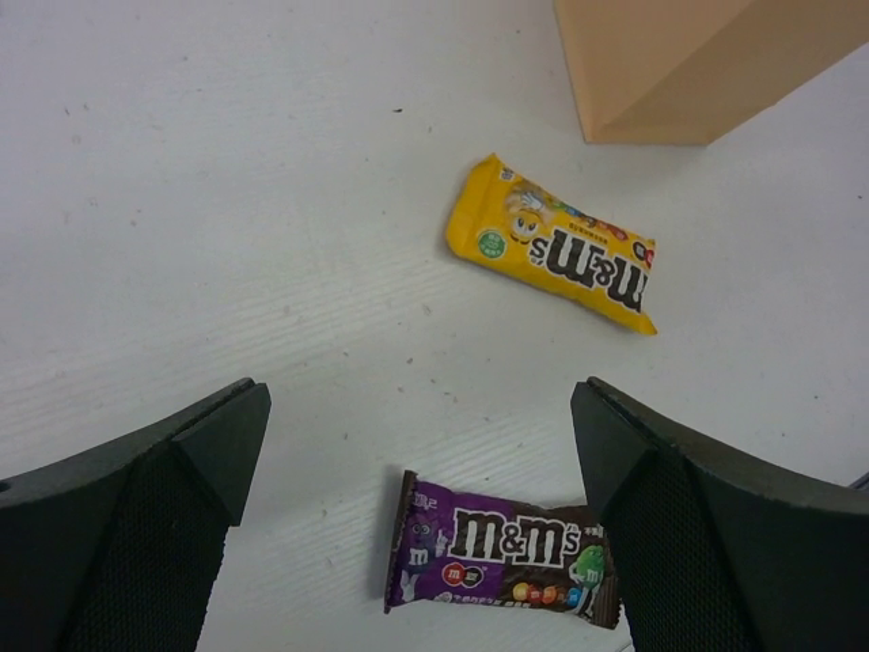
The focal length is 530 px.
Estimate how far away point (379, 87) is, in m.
0.297
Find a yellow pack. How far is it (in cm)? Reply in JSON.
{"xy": [508, 224], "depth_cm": 29.3}
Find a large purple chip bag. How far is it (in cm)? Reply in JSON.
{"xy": [466, 549], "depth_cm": 24.7}
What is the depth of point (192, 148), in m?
0.255
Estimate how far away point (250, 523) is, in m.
0.235
